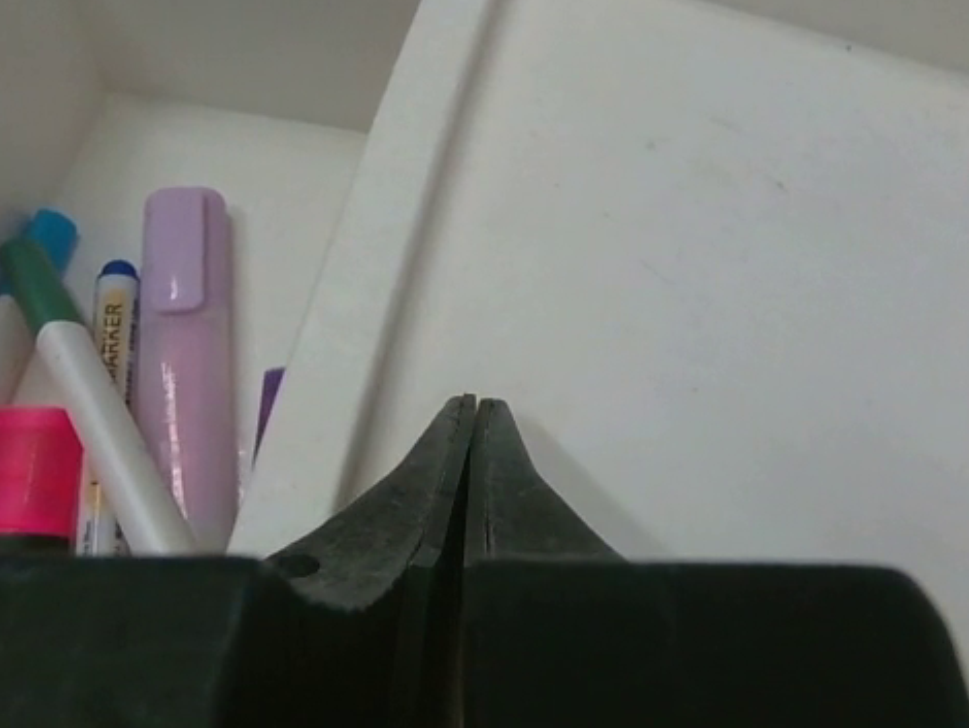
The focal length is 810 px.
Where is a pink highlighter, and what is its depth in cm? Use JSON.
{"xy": [184, 341], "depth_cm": 22.8}
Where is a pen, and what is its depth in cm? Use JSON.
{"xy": [147, 512], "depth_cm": 19.4}
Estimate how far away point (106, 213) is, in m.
0.271
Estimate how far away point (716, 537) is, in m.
0.156
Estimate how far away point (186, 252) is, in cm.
23.9
